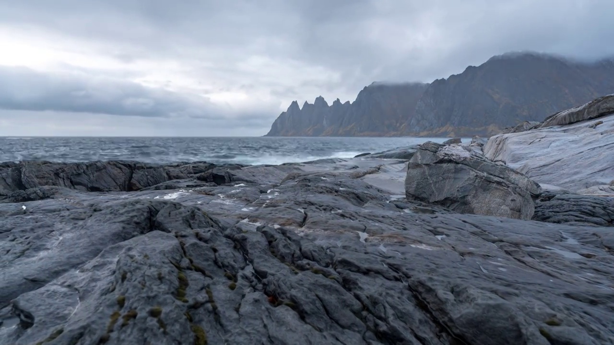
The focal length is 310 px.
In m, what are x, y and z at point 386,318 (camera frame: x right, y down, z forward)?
(1.18, 2.15, 4.54)

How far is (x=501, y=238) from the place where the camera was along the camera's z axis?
7.68 metres

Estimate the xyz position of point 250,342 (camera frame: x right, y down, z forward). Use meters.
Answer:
(-0.70, 2.12, 3.83)

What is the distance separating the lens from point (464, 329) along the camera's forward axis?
4238 mm

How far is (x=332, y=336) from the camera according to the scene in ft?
13.6

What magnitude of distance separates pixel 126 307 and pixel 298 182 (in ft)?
33.8

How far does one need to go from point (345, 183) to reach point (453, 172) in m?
4.44

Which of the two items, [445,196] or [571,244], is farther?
[445,196]

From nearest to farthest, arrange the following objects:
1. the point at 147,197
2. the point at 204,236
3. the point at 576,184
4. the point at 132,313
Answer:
the point at 132,313 < the point at 204,236 < the point at 147,197 < the point at 576,184

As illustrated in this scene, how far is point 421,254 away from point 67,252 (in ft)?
22.1

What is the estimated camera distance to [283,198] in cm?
1114

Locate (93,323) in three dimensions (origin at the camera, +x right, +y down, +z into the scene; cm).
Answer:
(-249, 176, 360)

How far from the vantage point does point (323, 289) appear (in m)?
4.96

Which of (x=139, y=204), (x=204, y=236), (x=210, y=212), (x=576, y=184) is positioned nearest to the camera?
(x=204, y=236)

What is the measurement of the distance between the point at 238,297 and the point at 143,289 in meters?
1.32

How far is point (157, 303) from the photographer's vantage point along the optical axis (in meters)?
4.03

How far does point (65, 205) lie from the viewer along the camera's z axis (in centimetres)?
888

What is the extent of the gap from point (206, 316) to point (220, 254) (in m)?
1.62

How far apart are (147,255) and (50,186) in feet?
36.7

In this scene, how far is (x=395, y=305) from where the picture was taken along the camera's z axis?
15.7 feet

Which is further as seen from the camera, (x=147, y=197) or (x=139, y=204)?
(x=147, y=197)

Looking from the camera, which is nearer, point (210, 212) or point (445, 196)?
point (210, 212)

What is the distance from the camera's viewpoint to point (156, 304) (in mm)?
4004
